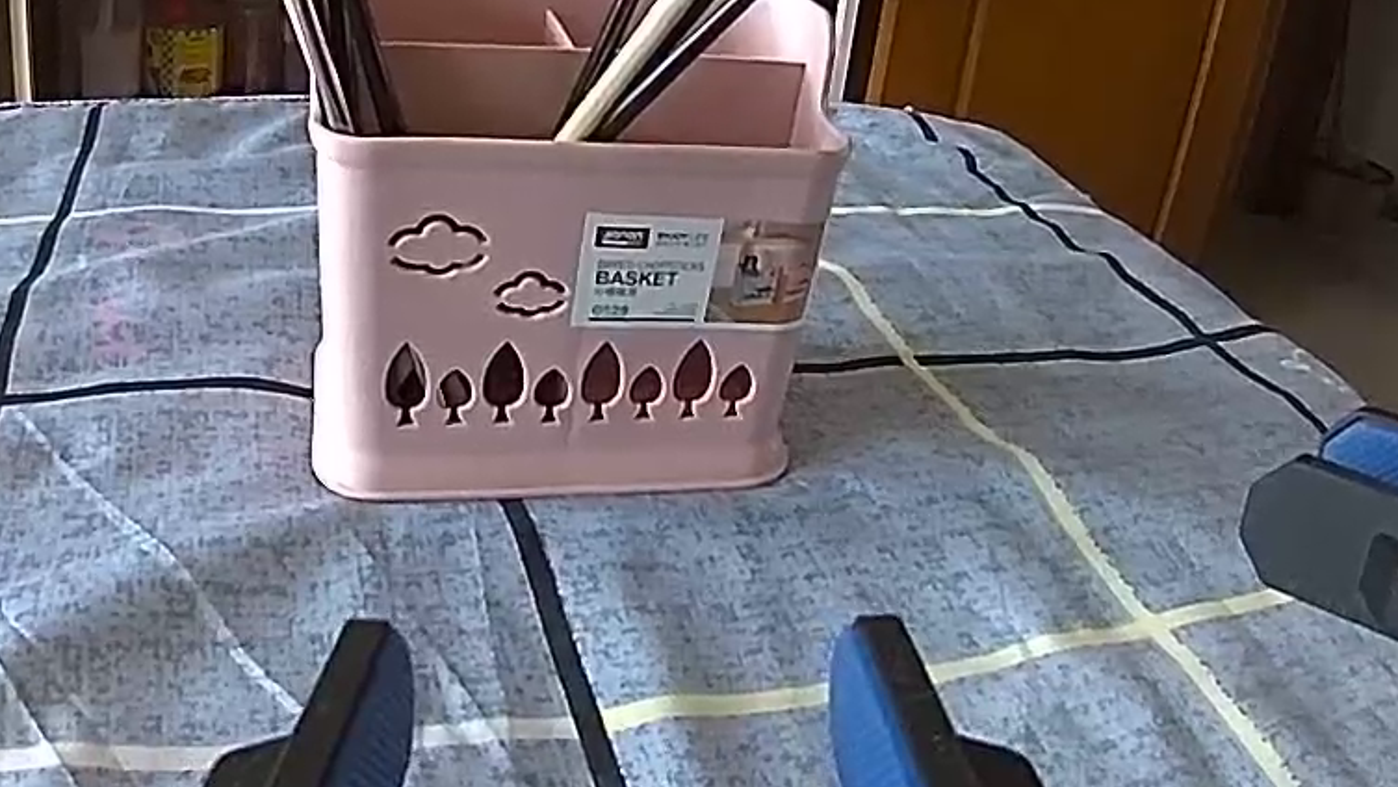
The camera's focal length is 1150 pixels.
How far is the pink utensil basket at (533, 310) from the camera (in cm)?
31.6
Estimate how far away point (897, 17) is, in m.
1.526
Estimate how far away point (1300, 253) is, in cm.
277.2
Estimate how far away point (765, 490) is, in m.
0.350
